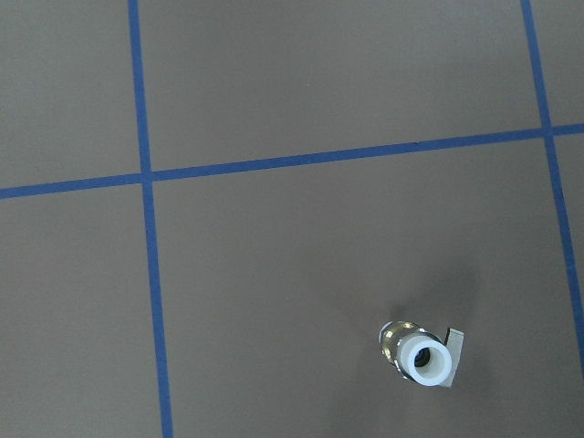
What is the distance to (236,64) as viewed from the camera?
42.8cm

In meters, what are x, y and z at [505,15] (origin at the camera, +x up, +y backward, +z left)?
(0.212, -0.434, -0.220)

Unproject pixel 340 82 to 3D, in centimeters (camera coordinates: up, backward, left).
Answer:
(14.0, -42.8, -4.9)

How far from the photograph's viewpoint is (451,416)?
40.7 cm

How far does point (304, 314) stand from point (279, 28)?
28.8cm

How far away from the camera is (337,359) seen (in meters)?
0.410

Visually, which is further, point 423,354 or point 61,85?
point 61,85

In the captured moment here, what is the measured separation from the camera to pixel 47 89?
0.425 m

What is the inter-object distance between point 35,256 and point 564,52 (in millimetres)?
570

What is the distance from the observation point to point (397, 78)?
428mm

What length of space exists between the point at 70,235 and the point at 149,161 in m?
0.106

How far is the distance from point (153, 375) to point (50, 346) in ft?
0.341

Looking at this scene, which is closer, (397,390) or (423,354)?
(423,354)

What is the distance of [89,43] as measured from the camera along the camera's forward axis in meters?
0.428

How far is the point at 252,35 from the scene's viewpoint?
43.0 cm

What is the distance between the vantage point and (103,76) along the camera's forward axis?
426mm

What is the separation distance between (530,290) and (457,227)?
9.4 centimetres

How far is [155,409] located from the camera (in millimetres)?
405

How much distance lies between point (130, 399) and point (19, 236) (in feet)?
0.631

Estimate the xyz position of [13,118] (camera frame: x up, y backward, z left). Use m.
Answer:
(0.103, -0.422, 0.279)
